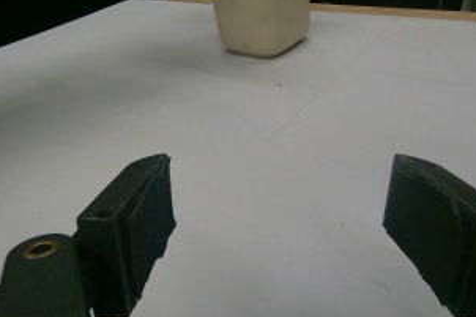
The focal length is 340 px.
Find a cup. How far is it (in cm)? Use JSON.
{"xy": [260, 14], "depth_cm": 31.6}
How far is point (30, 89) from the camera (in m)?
0.366
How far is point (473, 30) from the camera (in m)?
0.337
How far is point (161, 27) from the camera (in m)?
0.482
